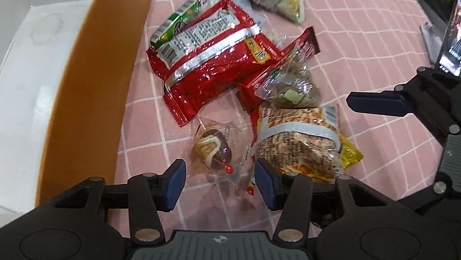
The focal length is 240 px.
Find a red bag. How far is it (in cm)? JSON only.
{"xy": [223, 47], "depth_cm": 22.2}
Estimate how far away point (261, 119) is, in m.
0.21
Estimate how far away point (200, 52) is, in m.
0.22
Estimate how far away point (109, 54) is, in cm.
17.2
